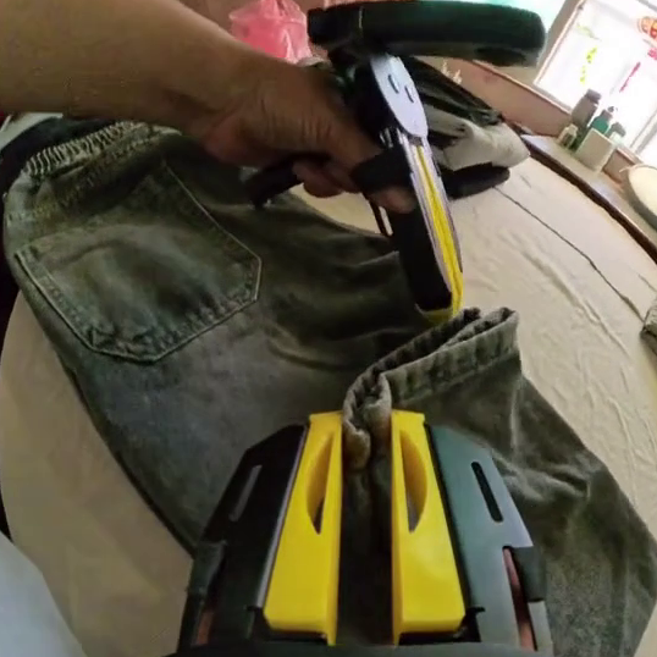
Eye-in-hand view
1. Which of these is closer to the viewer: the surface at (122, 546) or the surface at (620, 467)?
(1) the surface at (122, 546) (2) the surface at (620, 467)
(1) the surface at (122, 546)
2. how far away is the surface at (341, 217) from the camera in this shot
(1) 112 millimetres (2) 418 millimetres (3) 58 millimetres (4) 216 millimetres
(2) 418 millimetres
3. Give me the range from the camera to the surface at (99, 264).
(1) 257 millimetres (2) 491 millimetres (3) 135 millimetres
(1) 257 millimetres
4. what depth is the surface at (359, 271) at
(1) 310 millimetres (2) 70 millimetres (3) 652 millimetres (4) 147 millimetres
(1) 310 millimetres
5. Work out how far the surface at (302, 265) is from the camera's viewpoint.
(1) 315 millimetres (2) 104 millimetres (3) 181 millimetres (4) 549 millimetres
(1) 315 millimetres
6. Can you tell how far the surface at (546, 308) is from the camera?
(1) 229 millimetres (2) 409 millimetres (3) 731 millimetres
(2) 409 millimetres
